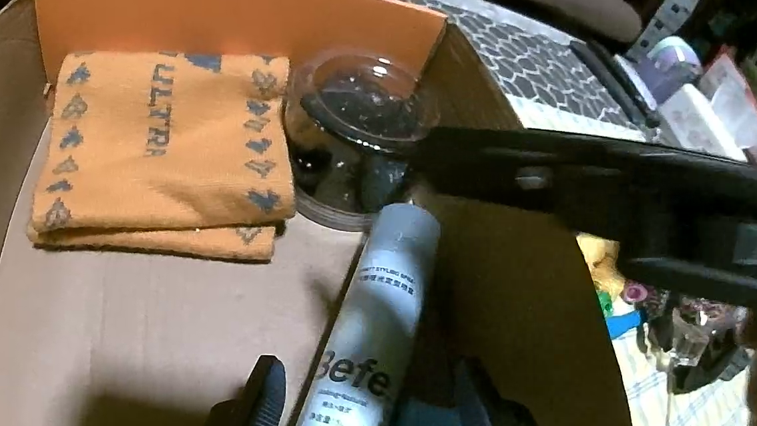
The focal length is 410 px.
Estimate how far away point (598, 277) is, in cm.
25.4
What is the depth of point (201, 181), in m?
0.171
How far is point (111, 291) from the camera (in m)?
0.162
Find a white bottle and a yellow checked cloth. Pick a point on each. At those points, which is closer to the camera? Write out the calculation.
White bottle: pixel (359, 374), depth ≈ 15.0 cm
Yellow checked cloth: pixel (166, 148), depth ≈ 17.9 cm
Depths: 15.0 < 17.9
Closer to the camera: white bottle
